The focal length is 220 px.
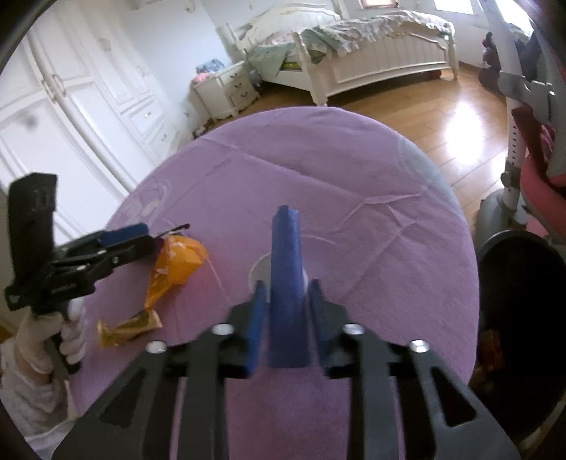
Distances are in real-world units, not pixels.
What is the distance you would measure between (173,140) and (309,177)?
1.75 meters

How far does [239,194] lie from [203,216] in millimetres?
49

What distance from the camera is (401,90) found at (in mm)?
1425

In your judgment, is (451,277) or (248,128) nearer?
(451,277)

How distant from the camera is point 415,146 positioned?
184 millimetres

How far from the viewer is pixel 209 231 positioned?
219 millimetres

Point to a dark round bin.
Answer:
[490, 269]

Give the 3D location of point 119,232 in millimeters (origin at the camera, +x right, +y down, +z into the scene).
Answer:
(-187, -4, 197)

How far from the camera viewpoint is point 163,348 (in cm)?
6.5

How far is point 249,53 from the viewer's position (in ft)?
7.49

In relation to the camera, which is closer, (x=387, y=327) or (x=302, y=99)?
(x=387, y=327)

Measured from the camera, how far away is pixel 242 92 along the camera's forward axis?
2.26 m

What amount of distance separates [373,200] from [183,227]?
0.20m

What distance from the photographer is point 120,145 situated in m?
0.73

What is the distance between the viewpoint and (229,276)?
0.569 feet

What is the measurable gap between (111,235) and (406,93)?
6.893 ft

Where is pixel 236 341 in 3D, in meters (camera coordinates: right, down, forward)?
(-0.019, 0.040, 0.076)

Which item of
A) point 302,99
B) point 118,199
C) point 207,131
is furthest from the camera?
point 207,131
